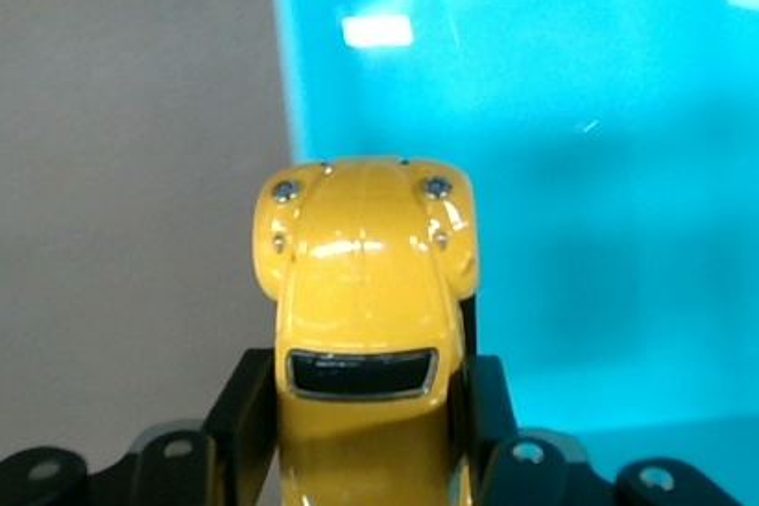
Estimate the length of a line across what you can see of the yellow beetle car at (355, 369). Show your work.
True size ~ 3.6 cm
Edges: (276, 372), (459, 367)
Size in pixels = sqrt((459 - 276)**2 + (372 - 367)**2) = 183 px
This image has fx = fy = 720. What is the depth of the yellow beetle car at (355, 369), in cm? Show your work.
Depth = focal length * true size / size in pixels = 720 * 3.6 / 183 = 14.2 cm
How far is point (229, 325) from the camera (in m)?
0.35
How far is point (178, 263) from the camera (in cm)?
34.9
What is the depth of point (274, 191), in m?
0.15
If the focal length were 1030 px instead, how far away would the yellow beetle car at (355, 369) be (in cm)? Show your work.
Depth = focal length * true size / size in pixels = 1030 * 3.6 / 183 = 20.3 cm
